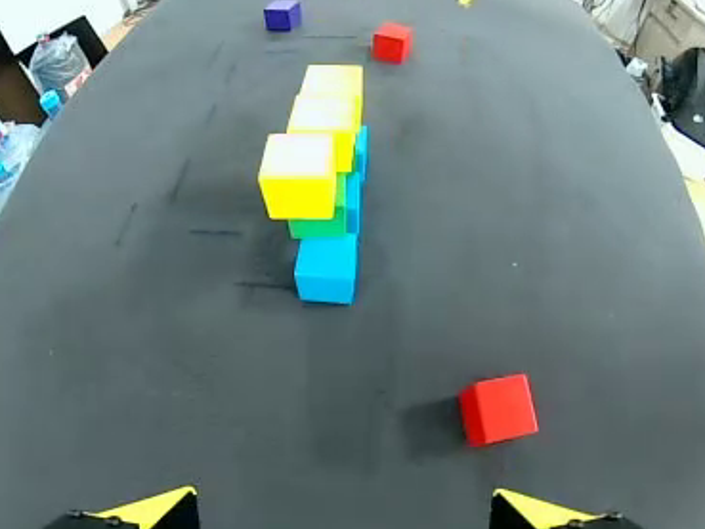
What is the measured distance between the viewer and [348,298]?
0.738ft

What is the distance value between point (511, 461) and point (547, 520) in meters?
0.137

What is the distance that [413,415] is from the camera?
203 millimetres

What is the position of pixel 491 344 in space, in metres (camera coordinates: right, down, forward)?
(0.082, 0.045, 0.223)

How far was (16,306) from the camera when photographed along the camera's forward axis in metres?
0.235

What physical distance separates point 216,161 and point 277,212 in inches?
5.68

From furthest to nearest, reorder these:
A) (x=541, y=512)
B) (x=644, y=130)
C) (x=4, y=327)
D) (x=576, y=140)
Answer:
(x=644, y=130), (x=576, y=140), (x=4, y=327), (x=541, y=512)

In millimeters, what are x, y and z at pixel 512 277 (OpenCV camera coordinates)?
(103, 5, 245)

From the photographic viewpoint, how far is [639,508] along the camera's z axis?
6.63 inches

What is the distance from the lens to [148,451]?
0.620 ft

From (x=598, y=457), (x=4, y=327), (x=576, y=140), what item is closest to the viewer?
(x=598, y=457)

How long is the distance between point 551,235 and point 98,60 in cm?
230.4

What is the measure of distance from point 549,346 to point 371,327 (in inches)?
4.36

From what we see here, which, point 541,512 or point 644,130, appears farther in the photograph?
point 644,130

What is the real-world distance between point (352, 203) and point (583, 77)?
36.9cm

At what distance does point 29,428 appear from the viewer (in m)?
0.190

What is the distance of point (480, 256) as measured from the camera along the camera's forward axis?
0.828 feet

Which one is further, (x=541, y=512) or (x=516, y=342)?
(x=516, y=342)

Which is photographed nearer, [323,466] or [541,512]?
[541,512]

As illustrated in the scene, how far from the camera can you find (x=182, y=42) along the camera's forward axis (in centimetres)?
40.6

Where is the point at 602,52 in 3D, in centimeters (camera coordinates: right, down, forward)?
(35.0, -32.8, 43.9)

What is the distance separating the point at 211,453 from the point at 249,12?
505mm

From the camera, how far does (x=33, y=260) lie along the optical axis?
0.256m
